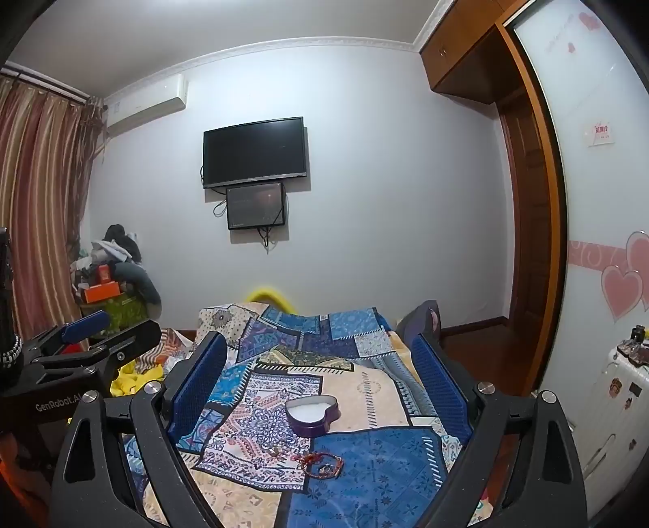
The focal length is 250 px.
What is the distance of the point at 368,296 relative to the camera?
5.781 ft

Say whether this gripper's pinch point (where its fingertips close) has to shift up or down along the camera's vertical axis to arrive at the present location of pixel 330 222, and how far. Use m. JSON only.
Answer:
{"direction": "up", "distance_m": 0.347}

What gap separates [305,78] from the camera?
1507mm

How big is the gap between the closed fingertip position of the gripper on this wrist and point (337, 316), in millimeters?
958

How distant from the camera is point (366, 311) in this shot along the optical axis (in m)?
1.04

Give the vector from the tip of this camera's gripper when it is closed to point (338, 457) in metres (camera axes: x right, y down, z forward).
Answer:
(0.032, 0.247, 0.169)

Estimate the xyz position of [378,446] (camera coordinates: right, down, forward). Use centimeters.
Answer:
(9.5, 27.3, 30.6)

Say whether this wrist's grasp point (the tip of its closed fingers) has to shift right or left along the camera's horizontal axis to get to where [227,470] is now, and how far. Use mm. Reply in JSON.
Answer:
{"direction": "left", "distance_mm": 129}

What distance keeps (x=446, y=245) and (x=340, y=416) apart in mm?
1670

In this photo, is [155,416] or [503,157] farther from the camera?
[503,157]

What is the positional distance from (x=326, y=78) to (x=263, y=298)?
1.72 m

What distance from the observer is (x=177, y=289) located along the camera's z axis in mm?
1733

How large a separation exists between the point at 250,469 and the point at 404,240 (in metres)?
1.68

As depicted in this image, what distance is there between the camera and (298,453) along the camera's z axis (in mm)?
320

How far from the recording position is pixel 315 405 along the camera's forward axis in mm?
433

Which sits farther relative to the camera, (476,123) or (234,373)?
(476,123)

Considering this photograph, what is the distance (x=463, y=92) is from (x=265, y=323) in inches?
88.72

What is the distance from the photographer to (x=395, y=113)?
1.56m

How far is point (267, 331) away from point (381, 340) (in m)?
0.42

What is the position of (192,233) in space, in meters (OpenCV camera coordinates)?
(-0.910, -0.257, 1.674)

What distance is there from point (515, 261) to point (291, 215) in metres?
1.89

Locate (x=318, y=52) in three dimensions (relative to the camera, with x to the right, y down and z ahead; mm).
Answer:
(17, -1739, 1464)

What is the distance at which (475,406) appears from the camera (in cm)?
6.8

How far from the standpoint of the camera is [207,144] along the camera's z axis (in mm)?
1504

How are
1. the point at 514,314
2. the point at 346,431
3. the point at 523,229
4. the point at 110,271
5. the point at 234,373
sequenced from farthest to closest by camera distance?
the point at 514,314 > the point at 523,229 > the point at 110,271 > the point at 234,373 > the point at 346,431

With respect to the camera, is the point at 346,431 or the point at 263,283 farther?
the point at 263,283

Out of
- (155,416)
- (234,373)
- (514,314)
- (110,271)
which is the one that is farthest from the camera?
(514,314)
